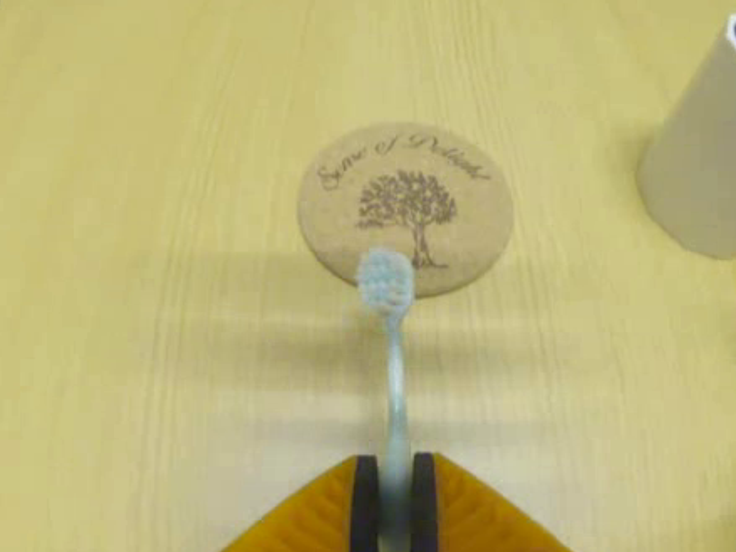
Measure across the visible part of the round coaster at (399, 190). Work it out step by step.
Actual span ≈ 9.5 cm
Edges: (301, 184), (510, 229)
Span in pixels = √((510 − 301)² + (229 − 184)²) = 214 px
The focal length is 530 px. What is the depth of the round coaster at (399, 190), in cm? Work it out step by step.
Depth = focal length × actual span / span in pixels = 530 × 9.5 / 214 = 23.5 cm
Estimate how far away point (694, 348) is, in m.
0.199
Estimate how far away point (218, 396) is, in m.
0.181
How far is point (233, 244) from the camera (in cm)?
21.6
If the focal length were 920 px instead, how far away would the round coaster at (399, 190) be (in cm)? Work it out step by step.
Depth = focal length × actual span / span in pixels = 920 × 9.5 / 214 = 40.8 cm
